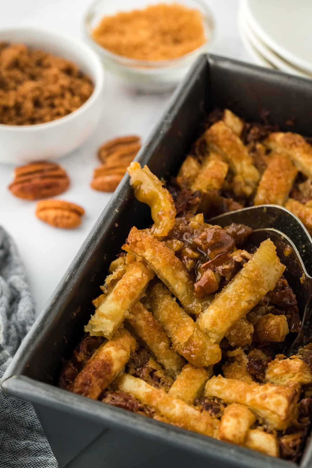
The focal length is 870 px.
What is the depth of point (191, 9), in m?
0.59
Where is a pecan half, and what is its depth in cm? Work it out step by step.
Pixel: (39, 180)
Opposite edges: (9, 185), (67, 177)
Apparent size = √((67 − 9)² + (185 − 177)²) = 59 px
Actual size ≈ 3.5 cm
Distance = focal length × actual size / apparent size = 870 × 3.5 / 59 = 51.6 cm
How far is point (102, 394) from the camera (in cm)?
36.5
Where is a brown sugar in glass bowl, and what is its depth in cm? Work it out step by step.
Pixel: (152, 32)
Opposite edges: (92, 36), (204, 29)
Apparent size = √((204 − 92)² + (36 − 29)²) = 112 px
Actual size ≈ 7.4 cm
Distance = focal length × actual size / apparent size = 870 × 7.4 / 112 = 57.5 cm
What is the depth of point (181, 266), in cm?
38.8
